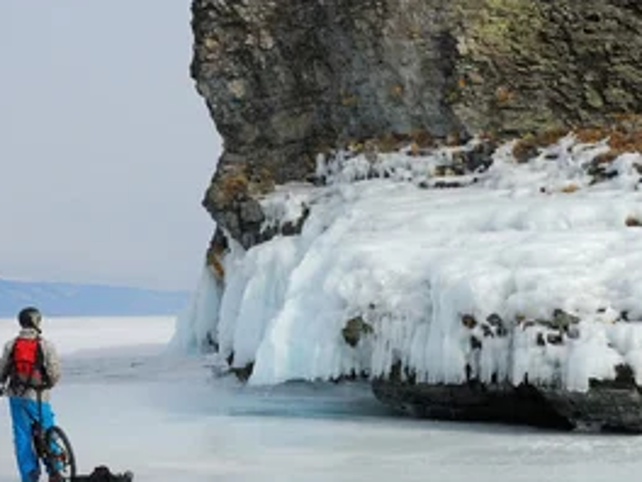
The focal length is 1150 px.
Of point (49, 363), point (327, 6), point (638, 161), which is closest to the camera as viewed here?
point (49, 363)

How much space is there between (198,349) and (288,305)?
7.98 meters

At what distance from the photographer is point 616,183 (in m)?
18.8

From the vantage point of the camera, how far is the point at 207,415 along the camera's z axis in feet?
58.4

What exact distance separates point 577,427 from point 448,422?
2.17 metres

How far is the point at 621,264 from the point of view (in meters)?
14.7

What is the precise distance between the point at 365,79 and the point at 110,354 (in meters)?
19.0

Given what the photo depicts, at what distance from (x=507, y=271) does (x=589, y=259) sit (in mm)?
1173

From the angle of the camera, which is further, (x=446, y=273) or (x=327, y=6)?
(x=327, y=6)

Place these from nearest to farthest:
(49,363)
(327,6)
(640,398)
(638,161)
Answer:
1. (49,363)
2. (640,398)
3. (638,161)
4. (327,6)

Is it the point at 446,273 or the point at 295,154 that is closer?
the point at 446,273

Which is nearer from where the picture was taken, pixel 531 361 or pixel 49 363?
pixel 49 363

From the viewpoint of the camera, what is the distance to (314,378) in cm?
1679

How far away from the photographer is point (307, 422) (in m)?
16.6

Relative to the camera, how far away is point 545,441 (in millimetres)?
13448

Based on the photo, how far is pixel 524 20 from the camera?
2236cm

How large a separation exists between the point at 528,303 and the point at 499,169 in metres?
6.58

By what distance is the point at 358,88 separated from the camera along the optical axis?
22.9m

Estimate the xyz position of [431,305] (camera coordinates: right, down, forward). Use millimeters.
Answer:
(1499, 873, 15488)

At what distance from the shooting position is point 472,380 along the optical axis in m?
15.0

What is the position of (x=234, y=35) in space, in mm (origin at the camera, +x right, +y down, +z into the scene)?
(-1733, -4206, 24033)

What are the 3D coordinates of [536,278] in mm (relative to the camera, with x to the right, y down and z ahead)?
(2765, 482, 14562)

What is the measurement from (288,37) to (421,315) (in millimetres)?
9900
